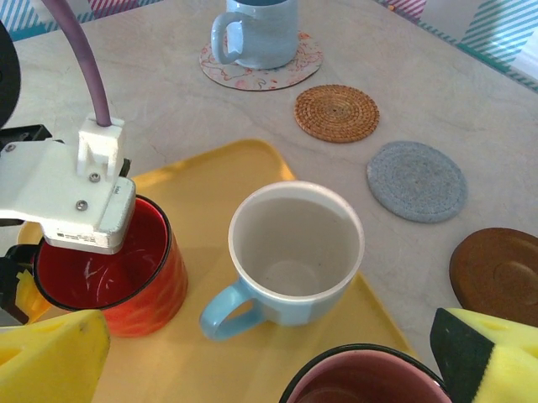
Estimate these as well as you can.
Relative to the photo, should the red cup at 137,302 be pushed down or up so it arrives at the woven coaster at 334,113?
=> up
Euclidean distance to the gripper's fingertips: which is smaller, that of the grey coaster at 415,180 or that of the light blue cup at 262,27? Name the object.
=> the grey coaster
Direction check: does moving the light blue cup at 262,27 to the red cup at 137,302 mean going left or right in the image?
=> left
